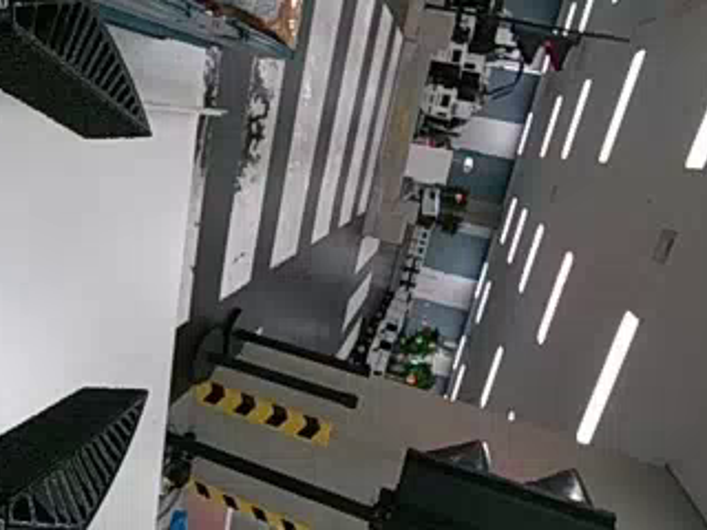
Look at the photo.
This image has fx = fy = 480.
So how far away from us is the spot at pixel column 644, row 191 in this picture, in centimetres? 445.4 centimetres
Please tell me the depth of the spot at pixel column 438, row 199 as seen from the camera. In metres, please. 14.340 metres
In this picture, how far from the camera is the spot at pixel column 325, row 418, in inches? 104.0 inches
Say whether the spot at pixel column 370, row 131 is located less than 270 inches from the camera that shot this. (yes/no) yes
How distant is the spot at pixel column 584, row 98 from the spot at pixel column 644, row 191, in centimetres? 404.7 centimetres
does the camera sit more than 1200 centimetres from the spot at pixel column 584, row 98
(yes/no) no
